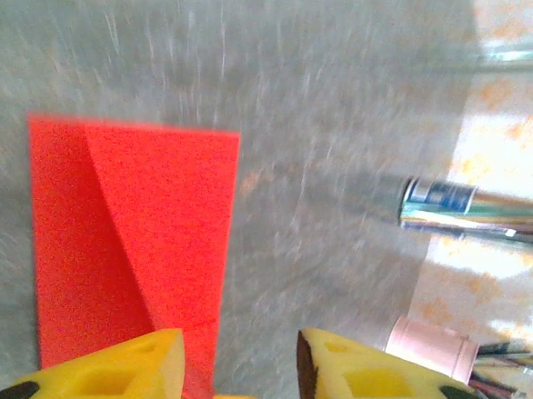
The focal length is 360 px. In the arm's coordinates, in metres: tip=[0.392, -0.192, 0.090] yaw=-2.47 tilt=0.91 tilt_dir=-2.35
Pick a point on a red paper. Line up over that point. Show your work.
Red paper: pixel (131, 200)
Where the gripper would land: (91, 266)
Gap right in the picture: about 0.021 m
Gap up in the picture: about 0.020 m
Picture right, in the arm's axes = (cos(yaw), sin(yaw)) = (cos(-2.47), sin(-2.47)) = (-0.783, -0.622)
Picture up, in the arm's axes = (-sin(yaw), cos(yaw)) = (0.622, -0.783)
Move = gap right * picture right + gap up * picture up = 0.021 * (-0.783, -0.622) + 0.020 * (0.622, -0.783) = (-0.004, -0.029) m
Target = tip + move = (0.392, -0.192) + (-0.004, -0.029) = (0.388, -0.221) m
Length of the move = sqrt((-0.004)^2 + (-0.029)^2) = 0.029 m
Lined up before moving (within 0.02 m)? 0.029 >= 0.02, so no
